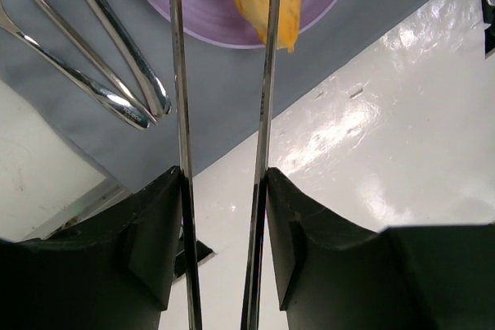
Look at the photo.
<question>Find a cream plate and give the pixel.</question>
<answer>This photo doesn't show any cream plate.</answer>
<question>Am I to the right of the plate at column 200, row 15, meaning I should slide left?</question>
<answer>Yes</answer>
